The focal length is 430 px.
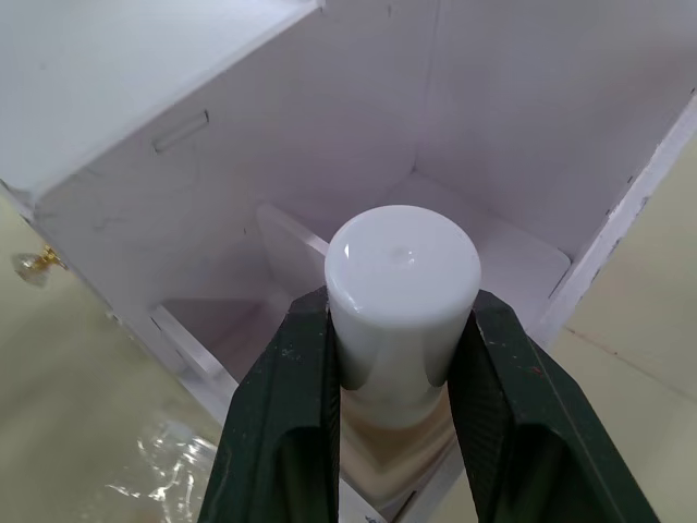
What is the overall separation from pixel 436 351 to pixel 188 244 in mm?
104

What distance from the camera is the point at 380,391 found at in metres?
0.080

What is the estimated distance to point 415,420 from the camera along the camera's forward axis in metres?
0.092

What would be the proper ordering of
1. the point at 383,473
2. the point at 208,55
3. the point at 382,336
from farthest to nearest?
the point at 208,55 > the point at 383,473 > the point at 382,336

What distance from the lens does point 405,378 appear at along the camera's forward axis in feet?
0.248

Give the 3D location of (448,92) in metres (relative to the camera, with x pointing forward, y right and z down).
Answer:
(0.201, 0.047, -0.077)

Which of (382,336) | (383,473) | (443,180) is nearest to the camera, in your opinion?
(382,336)

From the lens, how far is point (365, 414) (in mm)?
89

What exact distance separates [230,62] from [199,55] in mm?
14

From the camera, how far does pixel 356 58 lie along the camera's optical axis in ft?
0.538

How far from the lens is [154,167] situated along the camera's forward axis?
0.121 m

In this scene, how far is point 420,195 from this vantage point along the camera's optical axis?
246 mm

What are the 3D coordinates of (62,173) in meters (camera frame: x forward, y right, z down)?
(0.104, -0.071, -0.020)

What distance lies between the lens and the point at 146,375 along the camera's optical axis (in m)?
0.198

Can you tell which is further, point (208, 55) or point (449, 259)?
point (208, 55)

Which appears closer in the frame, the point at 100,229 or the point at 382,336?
the point at 382,336

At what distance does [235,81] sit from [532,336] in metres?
0.108

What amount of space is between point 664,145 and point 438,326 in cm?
8.6

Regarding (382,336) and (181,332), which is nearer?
(382,336)

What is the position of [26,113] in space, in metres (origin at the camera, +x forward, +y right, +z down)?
(0.120, -0.091, -0.040)

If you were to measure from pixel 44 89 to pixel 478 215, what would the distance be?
0.197m

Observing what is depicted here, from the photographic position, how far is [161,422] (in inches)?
7.34

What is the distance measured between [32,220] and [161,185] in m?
0.034
